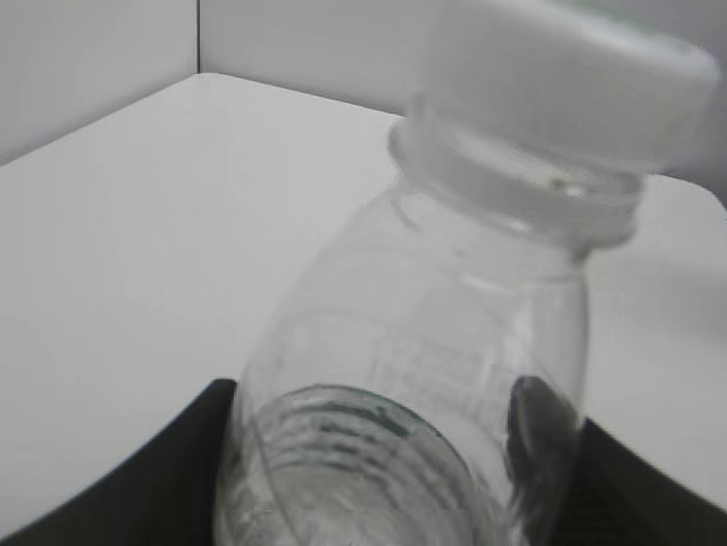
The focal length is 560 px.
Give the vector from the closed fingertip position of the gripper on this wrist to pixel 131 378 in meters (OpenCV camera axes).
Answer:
(-0.104, 0.018, 0.124)

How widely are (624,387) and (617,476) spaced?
229mm

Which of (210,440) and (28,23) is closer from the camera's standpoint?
(210,440)

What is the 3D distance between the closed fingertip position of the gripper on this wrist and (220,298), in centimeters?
19.2

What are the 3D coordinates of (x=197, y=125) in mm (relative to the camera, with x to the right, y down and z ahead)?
(-139, -107, 469)

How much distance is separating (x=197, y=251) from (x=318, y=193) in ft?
0.364

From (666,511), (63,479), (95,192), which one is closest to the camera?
(666,511)

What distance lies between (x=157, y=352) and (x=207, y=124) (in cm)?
26.7

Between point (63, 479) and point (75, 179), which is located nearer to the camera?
point (63, 479)

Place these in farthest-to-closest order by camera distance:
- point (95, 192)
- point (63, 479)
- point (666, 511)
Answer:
point (95, 192) > point (63, 479) > point (666, 511)

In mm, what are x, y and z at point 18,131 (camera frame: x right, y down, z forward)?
(-240, -85, 392)

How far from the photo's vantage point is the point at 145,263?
0.311 metres

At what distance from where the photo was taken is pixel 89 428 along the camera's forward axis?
0.221 m

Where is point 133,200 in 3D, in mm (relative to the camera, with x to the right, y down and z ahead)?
(-148, -34, 361)

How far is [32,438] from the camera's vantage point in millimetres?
215

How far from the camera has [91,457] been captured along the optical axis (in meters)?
0.211

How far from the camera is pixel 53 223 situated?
0.330 meters

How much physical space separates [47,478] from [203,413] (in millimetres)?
143

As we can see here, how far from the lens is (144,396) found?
23.7 centimetres

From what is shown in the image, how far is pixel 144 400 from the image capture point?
0.771ft

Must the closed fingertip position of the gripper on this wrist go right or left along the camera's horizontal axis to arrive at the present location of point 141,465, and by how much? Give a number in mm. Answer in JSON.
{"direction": "left", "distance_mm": 36}

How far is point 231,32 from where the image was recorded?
1.890 feet

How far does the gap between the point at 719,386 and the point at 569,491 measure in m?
0.264

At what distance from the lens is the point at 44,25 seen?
396 millimetres

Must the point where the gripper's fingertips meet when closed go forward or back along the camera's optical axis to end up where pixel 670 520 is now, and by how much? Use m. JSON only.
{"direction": "back", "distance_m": 0.050}

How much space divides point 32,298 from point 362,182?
0.234m
